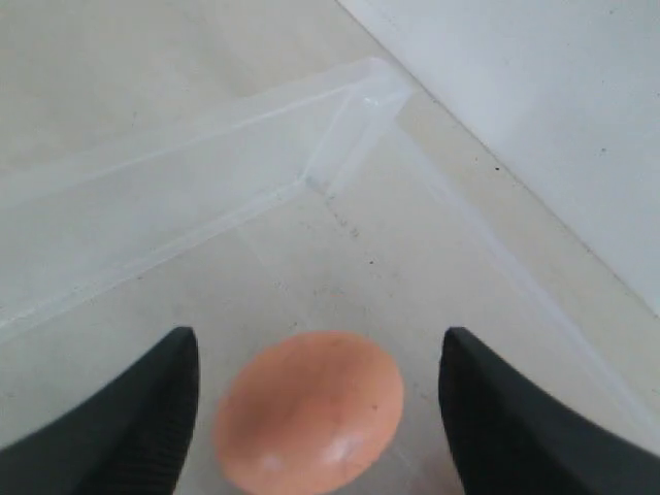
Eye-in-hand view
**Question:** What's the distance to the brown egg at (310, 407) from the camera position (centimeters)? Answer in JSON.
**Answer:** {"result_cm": 13.9}

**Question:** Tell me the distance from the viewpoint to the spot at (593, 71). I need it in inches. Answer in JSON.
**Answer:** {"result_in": 9.6}

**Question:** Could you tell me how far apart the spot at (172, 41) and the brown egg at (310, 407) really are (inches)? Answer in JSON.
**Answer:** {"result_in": 8.1}

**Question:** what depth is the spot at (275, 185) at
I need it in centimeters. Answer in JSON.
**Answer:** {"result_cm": 23.4}

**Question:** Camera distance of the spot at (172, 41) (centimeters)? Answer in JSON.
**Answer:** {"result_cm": 26.5}

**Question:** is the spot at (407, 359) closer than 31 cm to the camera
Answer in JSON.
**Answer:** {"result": true}

